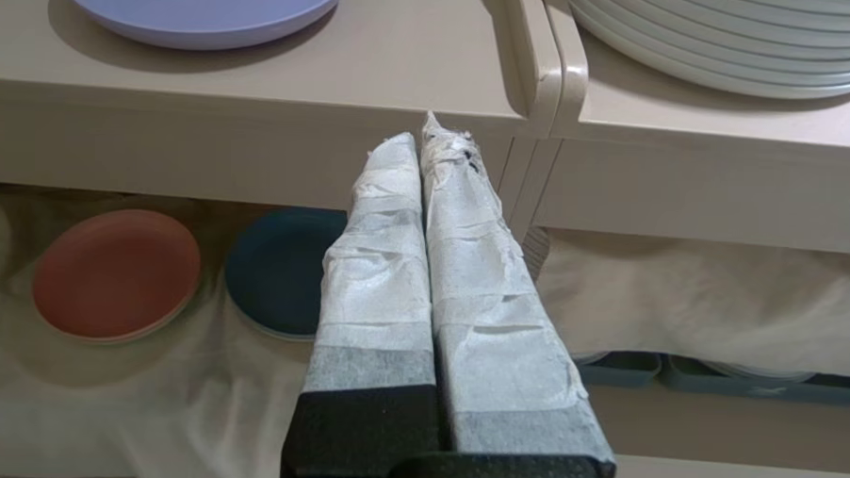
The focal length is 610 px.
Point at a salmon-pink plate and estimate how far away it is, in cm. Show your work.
Pixel: (117, 274)
Edges: (33, 297), (200, 255)
Apparent span = sqrt((200 - 33)^2 + (297 - 255)^2) = 172 px
Actual span ≈ 19.2 cm
Distance from the camera = focal length * actual span / apparent span = 610 * 19.2 / 172 = 68.1 cm
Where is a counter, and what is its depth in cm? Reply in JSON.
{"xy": [290, 98], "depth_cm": 34.4}
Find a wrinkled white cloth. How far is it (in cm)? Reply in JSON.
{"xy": [206, 415], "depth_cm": 67.2}
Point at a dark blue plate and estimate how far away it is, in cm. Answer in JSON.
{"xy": [281, 269], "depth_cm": 75.0}
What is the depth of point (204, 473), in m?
0.708
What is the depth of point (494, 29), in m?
0.407
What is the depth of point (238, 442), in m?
0.690
